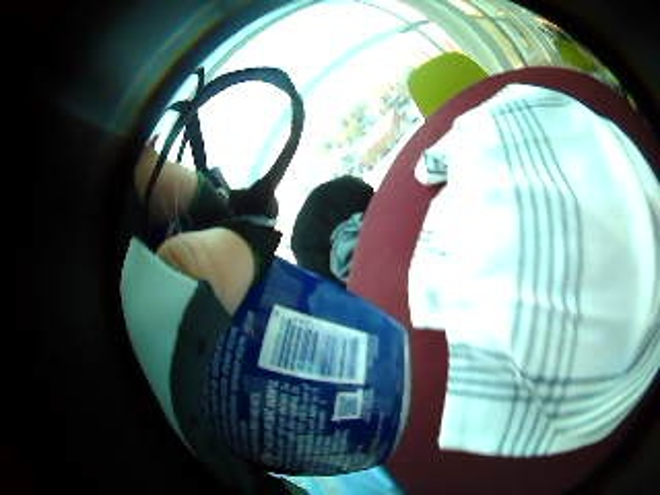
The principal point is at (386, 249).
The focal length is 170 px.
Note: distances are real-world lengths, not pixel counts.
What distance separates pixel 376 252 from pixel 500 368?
22.7cm

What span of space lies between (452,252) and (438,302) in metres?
0.047

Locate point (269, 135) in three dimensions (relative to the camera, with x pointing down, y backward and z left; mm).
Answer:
(-1251, -1255, 1285)

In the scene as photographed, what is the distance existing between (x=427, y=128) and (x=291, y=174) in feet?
8.783

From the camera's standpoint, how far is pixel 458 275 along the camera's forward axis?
13.3 cm

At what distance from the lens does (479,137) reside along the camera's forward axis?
0.465 ft

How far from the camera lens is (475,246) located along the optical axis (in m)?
0.127

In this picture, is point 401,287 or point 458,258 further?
point 401,287

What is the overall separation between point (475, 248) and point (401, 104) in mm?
2945

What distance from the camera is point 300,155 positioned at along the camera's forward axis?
2115 mm

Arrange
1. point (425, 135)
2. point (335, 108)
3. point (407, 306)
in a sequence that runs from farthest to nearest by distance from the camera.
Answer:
point (335, 108), point (425, 135), point (407, 306)

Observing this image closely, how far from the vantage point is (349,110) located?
6.352 ft

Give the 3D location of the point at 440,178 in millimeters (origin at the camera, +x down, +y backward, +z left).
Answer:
(-87, -189, -65)

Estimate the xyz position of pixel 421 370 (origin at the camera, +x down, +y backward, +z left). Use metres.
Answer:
(0.125, -0.144, -0.036)

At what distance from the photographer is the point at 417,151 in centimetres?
27.7

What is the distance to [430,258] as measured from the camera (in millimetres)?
169

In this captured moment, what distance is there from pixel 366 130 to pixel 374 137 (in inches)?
6.54

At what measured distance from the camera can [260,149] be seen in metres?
1.277

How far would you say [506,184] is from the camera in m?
0.114

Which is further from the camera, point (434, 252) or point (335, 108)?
point (335, 108)

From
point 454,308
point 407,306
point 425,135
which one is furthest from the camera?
point 425,135

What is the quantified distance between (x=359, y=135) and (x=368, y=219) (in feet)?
8.386

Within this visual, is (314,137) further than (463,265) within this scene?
Yes
